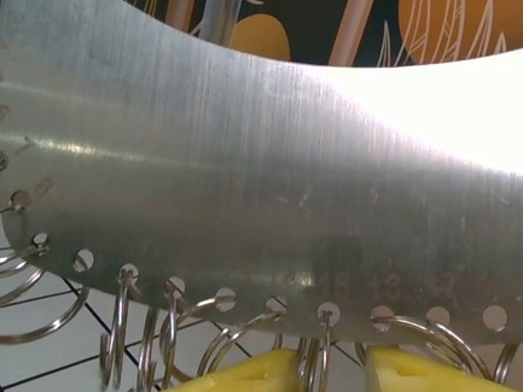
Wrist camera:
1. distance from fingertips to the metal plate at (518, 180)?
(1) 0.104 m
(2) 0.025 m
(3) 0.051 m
3
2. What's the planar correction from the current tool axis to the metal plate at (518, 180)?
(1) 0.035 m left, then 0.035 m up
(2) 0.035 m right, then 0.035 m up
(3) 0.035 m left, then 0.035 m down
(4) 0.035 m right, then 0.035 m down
2
